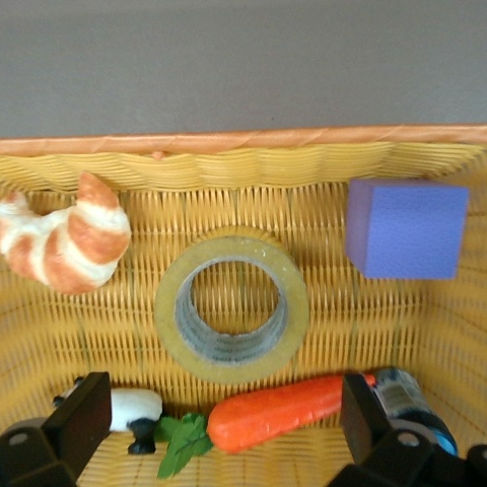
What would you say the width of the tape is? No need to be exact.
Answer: ~4 inches
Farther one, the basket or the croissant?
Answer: the basket
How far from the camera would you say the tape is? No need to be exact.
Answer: ~12 inches
